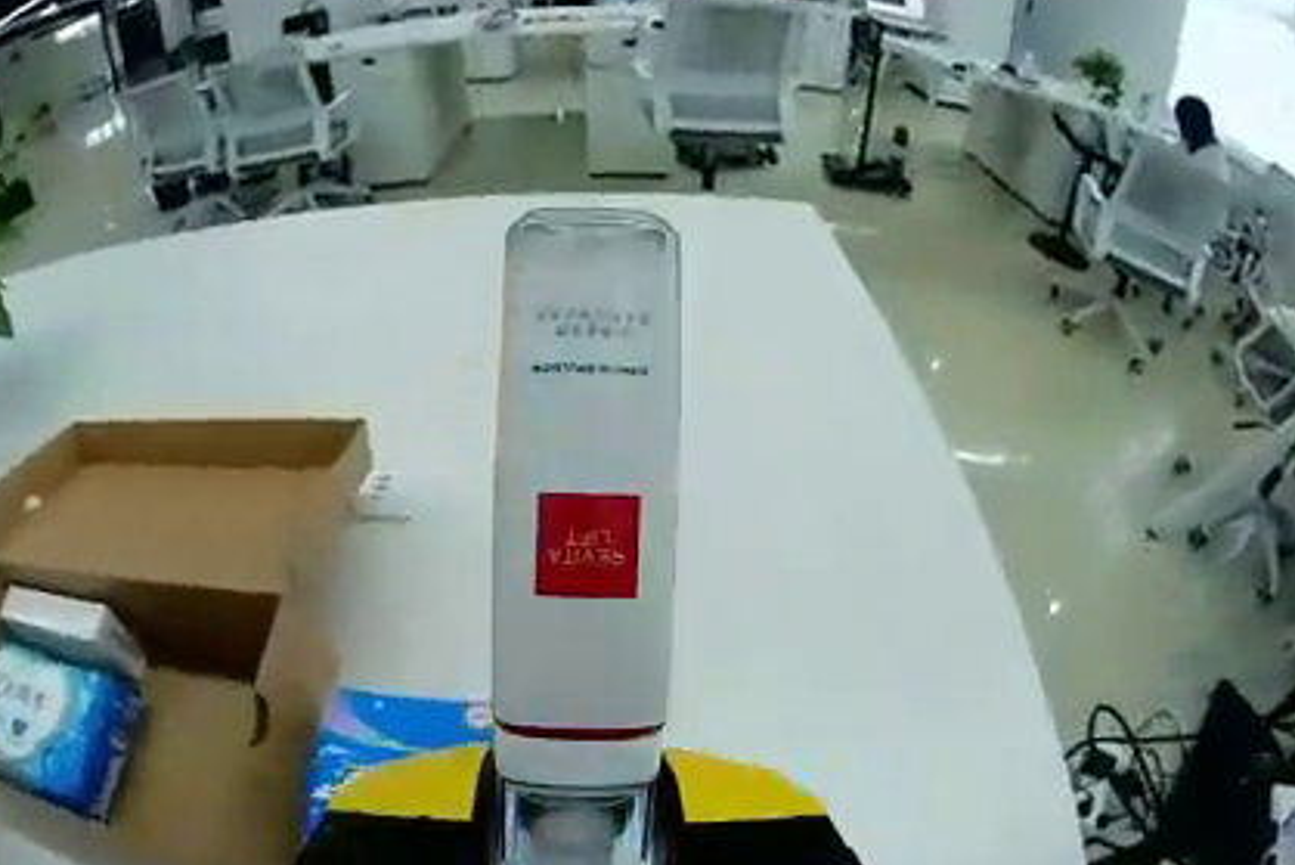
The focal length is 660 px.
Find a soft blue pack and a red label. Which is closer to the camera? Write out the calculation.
Soft blue pack: at (54, 720), depth ≈ 29.9 cm
Red label: at (590, 528), depth ≈ 9.5 cm
Compare the depths: 9.5 < 29.9
Closer: red label
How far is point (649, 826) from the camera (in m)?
0.10
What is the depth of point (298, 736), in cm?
32.4
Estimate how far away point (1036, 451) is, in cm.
164.3
